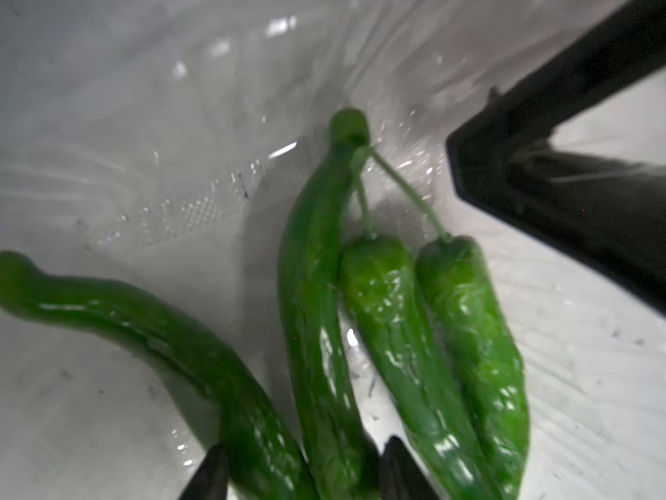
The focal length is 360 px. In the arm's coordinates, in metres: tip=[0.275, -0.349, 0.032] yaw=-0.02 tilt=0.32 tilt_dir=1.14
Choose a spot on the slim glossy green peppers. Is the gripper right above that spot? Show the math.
Slim glossy green peppers: at (316, 329)
Going straight down, the gripper lands at: (299, 458)
Offset right in the image ≈ 0.003 m
Offset up in the image ≈ 0.034 m
Image right, in the arm's axes = (cos(yaw), sin(yaw)) = (cos(-0.02), sin(-0.02)) = (1.000, -0.020)
Image up, in the arm's axes = (-sin(yaw), cos(yaw)) = (0.020, 1.000)
Move = offset right × image right + offset up × image up = 0.003 × (1.000, -0.020) + 0.034 × (0.020, 1.000) = (0.004, 0.034) m
Goal = tip + move = (0.275, -0.349) + (0.004, 0.034) = (0.279, -0.315) m
Length of the move = √(0.004² + 0.034²) = 0.034 m
Lined up (within 0.02 m)? 0.034 ≥ 0.02, so no
